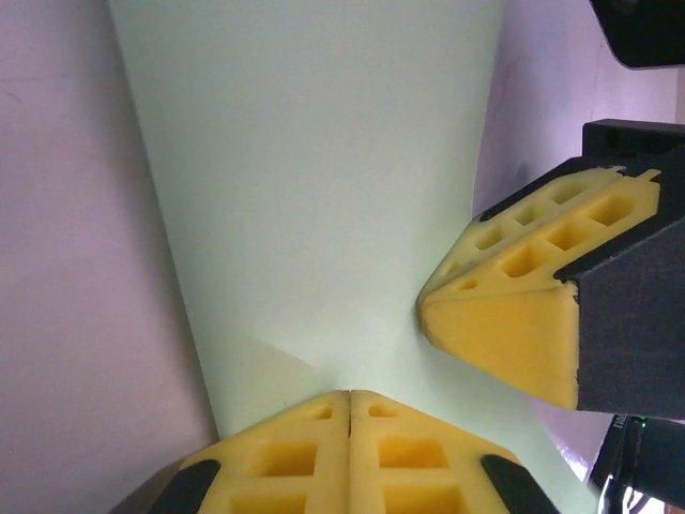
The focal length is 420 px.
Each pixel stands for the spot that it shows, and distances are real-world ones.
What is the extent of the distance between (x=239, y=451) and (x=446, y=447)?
33 mm

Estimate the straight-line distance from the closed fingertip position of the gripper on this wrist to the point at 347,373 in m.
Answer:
0.009

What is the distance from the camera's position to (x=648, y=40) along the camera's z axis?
0.370 feet

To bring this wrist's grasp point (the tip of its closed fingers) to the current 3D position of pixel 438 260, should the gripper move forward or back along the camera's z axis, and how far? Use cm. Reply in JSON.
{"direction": "forward", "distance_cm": 2.9}

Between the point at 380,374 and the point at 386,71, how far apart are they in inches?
2.94

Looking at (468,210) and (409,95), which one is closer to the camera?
(409,95)

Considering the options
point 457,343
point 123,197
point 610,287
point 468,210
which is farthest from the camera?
point 468,210

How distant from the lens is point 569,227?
105mm

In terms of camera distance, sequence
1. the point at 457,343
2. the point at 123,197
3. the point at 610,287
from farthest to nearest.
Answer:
the point at 457,343 → the point at 610,287 → the point at 123,197

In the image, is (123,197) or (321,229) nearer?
(123,197)

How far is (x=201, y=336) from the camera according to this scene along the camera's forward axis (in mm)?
71

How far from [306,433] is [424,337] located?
58 millimetres

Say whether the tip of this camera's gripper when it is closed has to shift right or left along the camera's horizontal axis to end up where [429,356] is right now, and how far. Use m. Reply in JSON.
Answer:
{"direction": "right", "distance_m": 0.024}

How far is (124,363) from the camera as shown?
0.205 ft

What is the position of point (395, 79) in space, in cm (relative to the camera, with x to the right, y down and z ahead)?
(1.3, -4.3, 10.2)

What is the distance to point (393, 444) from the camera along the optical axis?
72 millimetres

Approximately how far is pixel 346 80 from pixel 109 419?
0.251 feet

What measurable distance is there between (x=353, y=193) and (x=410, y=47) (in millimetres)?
42

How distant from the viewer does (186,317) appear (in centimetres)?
6.9

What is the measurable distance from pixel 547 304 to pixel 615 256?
17 mm

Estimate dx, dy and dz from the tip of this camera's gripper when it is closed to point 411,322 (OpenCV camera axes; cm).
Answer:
(1.7, -1.7, 2.2)

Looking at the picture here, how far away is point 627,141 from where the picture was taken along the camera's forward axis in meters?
0.132

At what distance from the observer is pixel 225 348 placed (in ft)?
0.245

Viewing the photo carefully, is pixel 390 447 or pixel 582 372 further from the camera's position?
pixel 582 372

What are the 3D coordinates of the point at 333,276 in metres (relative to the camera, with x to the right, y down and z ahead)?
(-0.002, 0.004, 0.093)

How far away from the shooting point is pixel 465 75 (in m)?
0.125

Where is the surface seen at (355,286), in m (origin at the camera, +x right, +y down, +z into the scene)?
(0.003, 0.007, 0.098)
